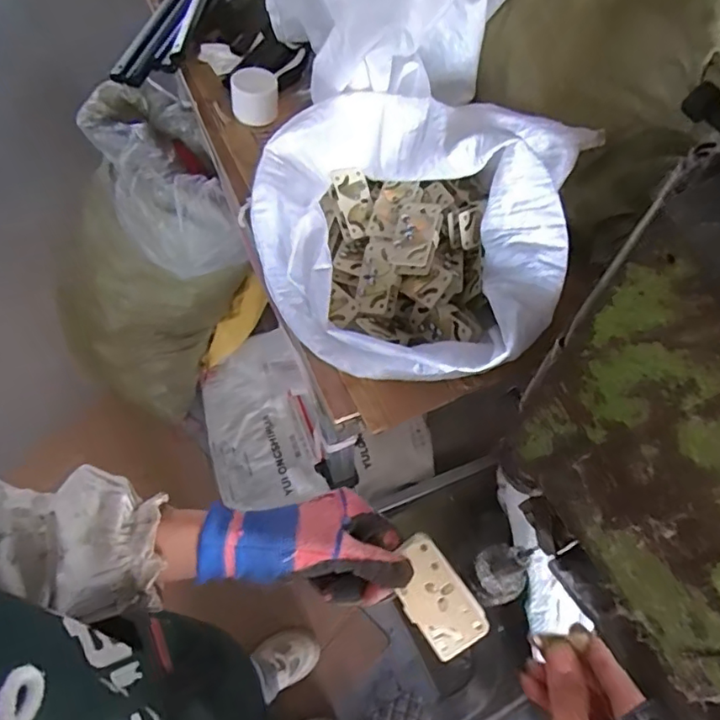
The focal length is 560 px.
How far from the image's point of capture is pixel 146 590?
37.6cm

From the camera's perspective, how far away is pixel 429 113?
580 mm

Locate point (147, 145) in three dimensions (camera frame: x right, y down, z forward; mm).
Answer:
(-435, -440, 1153)

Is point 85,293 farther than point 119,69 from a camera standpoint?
Yes

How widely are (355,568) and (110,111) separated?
1239mm

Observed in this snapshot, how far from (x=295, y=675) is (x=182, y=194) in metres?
1.020

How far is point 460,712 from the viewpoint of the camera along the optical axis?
1057 mm

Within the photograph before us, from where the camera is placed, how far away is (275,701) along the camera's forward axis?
1182mm

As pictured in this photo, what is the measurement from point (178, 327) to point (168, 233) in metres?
0.274

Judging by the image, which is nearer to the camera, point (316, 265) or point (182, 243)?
point (316, 265)

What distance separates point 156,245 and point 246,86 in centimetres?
49.1

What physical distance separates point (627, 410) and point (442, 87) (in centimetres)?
67.1

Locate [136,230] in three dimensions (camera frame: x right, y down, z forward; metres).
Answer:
(-0.466, -0.271, 1.177)

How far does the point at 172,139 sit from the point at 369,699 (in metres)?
1.263

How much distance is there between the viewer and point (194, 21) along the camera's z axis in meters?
0.872

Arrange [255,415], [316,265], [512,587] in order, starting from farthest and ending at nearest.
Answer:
1. [255,415]
2. [316,265]
3. [512,587]

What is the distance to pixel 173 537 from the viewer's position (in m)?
0.386

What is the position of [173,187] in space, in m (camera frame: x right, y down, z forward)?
(-0.365, -0.339, 1.105)

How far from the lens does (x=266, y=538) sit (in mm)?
384

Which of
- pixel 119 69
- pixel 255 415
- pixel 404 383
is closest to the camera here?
pixel 404 383

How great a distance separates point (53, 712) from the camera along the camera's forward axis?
0.230m

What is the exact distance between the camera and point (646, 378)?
4.76 inches

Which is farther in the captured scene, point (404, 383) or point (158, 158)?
point (158, 158)
